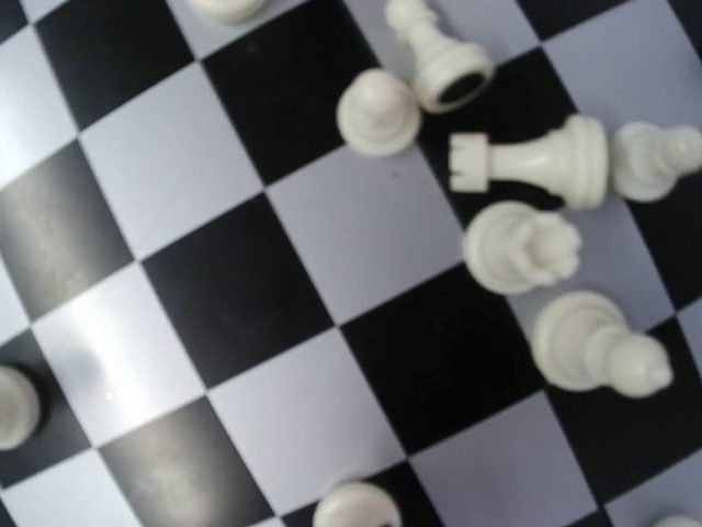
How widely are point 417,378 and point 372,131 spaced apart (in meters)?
0.050

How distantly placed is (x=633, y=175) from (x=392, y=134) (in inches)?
1.87

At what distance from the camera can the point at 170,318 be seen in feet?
0.379

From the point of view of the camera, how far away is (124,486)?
0.387 ft

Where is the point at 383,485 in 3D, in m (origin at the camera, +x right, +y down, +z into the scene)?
(0.008, 0.047, 0.114)

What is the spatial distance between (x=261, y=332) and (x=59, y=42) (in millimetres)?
81

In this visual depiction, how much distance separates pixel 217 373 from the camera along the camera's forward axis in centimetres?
11.5

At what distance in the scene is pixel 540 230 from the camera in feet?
0.274

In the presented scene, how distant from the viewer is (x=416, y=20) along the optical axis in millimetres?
103

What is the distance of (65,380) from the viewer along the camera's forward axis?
118mm

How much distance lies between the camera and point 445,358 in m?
0.112

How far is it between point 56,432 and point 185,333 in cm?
4.2

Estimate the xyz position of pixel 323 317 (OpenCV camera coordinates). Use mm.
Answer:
(-5, 11, 113)

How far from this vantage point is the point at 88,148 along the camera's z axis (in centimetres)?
11.5

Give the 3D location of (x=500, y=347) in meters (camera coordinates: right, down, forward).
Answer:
(0.032, 0.017, 0.111)

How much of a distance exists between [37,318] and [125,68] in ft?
0.195

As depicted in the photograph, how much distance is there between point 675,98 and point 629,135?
0.017 meters

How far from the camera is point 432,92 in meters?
0.098
